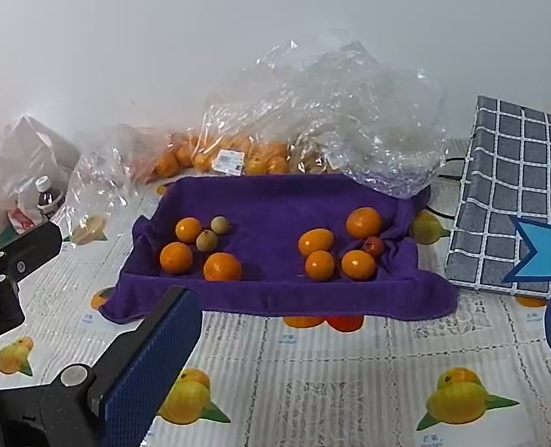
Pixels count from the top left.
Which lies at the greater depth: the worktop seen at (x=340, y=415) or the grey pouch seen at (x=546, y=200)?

grey pouch

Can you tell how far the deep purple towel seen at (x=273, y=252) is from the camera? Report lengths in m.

0.492

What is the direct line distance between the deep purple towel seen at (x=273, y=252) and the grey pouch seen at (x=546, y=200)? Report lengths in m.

0.352

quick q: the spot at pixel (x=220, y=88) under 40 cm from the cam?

No

